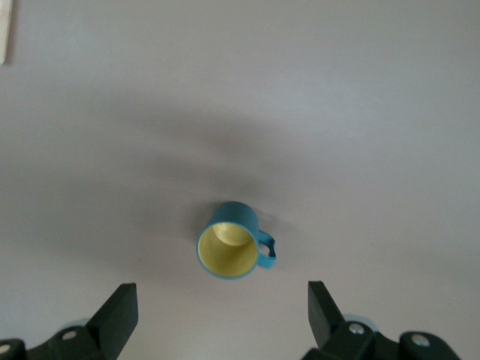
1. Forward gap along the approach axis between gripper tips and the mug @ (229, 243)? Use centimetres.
29.8
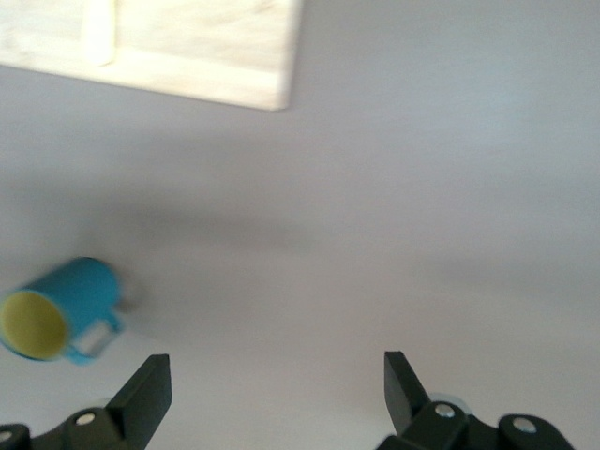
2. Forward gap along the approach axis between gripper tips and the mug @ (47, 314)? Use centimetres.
22.6
